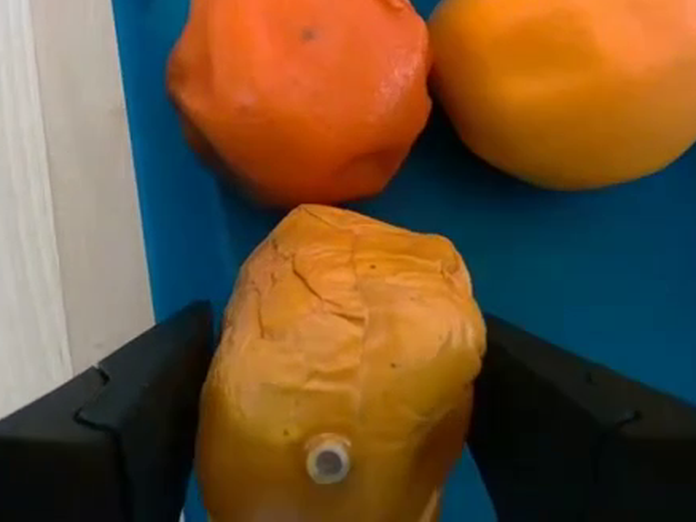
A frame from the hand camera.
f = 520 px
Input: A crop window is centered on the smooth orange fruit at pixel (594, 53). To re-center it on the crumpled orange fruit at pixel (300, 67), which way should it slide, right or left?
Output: left
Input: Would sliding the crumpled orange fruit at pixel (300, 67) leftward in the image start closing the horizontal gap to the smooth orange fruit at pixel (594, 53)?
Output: no
